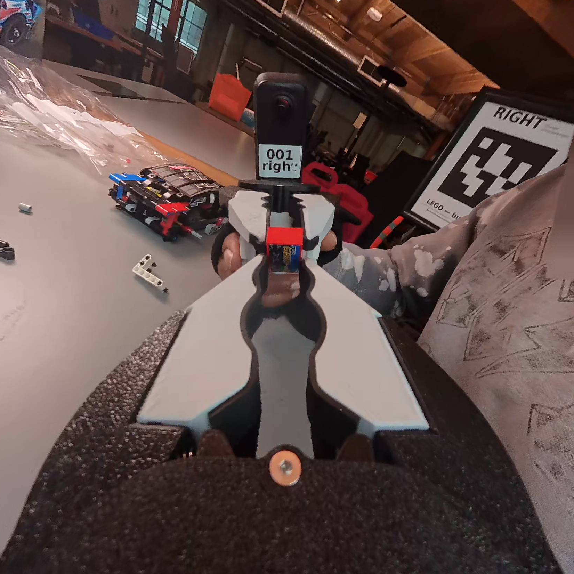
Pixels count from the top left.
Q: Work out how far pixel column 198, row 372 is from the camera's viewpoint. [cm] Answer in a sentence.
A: The depth of pixel column 198, row 372 is 7.4 cm.
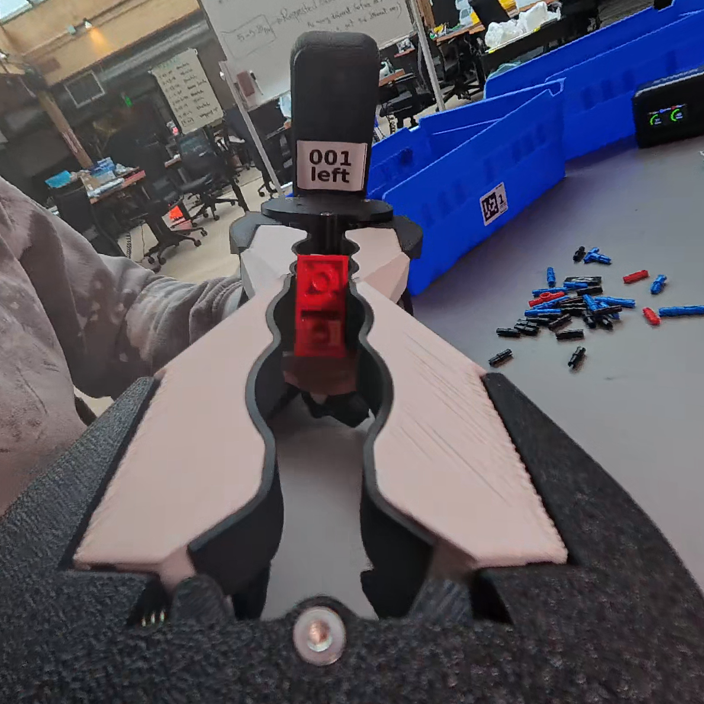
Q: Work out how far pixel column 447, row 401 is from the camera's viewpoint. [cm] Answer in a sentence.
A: The depth of pixel column 447, row 401 is 9.1 cm.
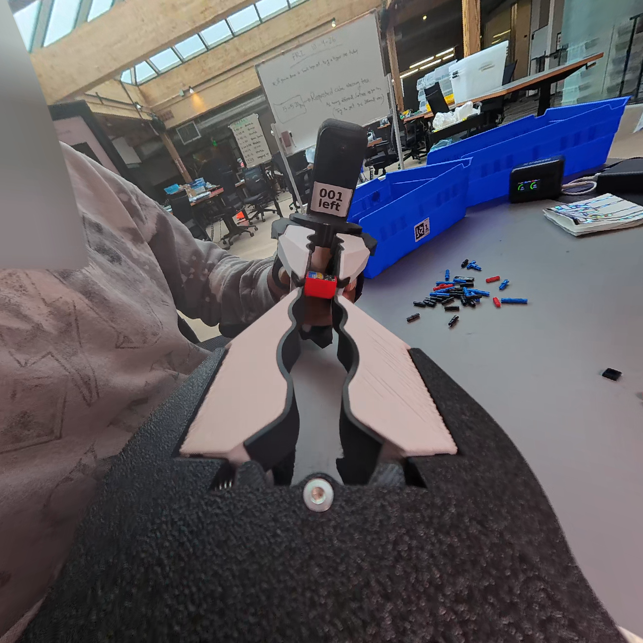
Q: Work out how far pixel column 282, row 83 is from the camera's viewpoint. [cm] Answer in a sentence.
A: The depth of pixel column 282, row 83 is 200.9 cm.
